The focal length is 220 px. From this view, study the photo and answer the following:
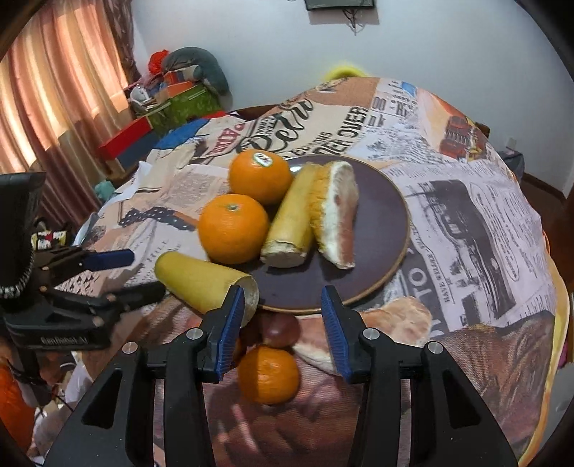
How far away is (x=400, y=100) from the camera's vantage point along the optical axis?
40.6 cm

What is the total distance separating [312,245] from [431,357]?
144mm

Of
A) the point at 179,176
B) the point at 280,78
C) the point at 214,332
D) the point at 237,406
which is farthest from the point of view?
the point at 280,78

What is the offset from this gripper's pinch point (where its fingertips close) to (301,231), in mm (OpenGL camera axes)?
(15, 42, -40)

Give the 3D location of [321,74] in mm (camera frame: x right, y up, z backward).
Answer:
(262, 1037, -1111)

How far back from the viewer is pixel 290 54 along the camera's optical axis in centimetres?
105.6

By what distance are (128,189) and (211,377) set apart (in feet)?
2.767

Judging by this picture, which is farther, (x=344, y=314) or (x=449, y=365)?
(x=344, y=314)

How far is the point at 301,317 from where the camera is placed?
14.2 cm

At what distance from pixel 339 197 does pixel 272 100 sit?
1.551 meters

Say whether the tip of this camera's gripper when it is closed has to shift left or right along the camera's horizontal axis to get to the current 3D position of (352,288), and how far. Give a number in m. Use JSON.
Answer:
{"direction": "right", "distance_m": 0.050}

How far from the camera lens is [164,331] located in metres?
0.156

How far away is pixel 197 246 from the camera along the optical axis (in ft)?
0.717

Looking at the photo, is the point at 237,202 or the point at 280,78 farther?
the point at 280,78

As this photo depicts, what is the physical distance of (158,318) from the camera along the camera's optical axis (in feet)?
0.544

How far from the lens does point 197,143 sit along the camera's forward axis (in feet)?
1.257

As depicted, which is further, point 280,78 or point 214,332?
point 280,78

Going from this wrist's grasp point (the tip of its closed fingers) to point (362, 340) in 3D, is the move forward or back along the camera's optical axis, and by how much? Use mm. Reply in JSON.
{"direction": "back", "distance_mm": 59}

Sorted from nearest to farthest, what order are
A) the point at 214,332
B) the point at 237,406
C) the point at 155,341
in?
1. the point at 214,332
2. the point at 237,406
3. the point at 155,341

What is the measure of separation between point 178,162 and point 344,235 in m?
0.359

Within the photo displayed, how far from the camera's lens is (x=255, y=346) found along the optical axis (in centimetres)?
13.8

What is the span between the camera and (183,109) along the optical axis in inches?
48.00

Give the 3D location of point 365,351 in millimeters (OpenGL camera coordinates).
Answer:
(30, -39, -66)

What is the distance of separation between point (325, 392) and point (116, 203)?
439 mm

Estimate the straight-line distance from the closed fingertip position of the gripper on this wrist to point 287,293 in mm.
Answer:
37

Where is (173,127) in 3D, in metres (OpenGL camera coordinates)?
(-0.760, 0.788, -1.304)

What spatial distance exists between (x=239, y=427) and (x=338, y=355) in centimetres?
9.5
